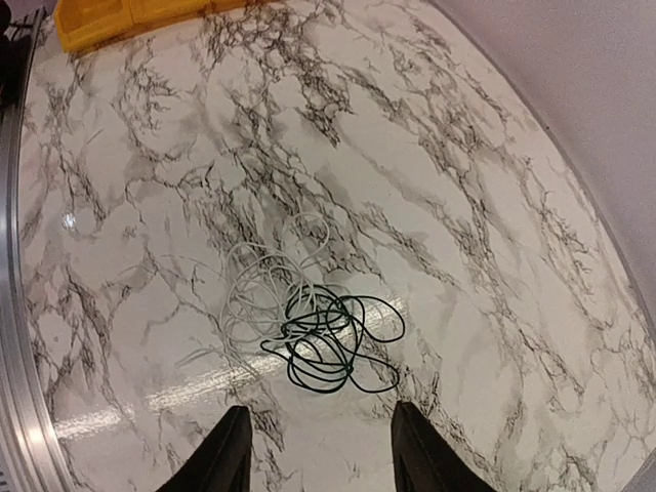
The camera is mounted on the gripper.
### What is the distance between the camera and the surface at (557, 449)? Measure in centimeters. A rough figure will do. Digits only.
28

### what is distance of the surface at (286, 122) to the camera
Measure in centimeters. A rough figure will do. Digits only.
38

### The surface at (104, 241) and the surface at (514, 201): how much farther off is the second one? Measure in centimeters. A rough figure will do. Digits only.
6

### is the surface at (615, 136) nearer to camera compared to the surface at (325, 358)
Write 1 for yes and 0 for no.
0

